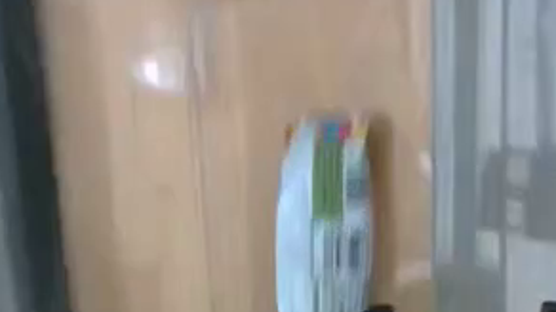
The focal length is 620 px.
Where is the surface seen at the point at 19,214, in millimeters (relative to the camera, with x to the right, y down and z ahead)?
(-107, 26, 287)

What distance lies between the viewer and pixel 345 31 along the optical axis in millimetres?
215

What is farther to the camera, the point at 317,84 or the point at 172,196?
the point at 172,196

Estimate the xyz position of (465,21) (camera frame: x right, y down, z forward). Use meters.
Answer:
(0.060, -0.043, 0.196)

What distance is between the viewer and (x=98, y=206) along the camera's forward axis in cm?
27.1

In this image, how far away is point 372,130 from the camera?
0.212 meters

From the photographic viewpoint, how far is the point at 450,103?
0.199 metres

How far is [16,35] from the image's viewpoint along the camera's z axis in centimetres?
28.3

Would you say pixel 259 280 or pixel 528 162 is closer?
pixel 528 162

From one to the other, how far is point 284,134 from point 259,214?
0.032 meters

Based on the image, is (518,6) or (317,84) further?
(317,84)

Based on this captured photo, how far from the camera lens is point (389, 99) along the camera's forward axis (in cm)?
20.9

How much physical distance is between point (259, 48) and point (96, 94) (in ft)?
0.248

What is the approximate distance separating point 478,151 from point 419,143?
0.020 m

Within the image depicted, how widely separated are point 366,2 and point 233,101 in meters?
0.061

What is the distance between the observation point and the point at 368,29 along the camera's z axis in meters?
0.211

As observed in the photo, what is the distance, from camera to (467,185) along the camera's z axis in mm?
197

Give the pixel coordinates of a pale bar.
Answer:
(320, 242)
